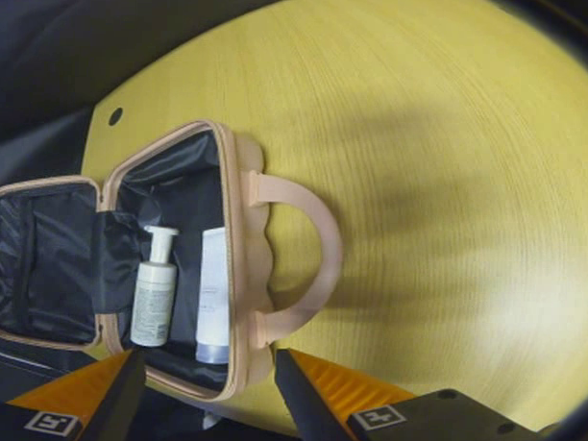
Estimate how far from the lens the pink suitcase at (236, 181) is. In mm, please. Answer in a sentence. In this image, the depth of the pink suitcase at (236, 181) is roughly 242 mm.
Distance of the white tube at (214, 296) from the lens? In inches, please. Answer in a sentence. In camera coordinates, the white tube at (214, 296) has a depth of 10.5 in.
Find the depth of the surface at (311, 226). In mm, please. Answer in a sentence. The surface at (311, 226) has a depth from the camera of 271 mm.
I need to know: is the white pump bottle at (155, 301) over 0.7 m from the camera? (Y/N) N
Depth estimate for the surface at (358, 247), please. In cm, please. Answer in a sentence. The depth of the surface at (358, 247) is 24.7 cm.
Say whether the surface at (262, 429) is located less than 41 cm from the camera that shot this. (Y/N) Y
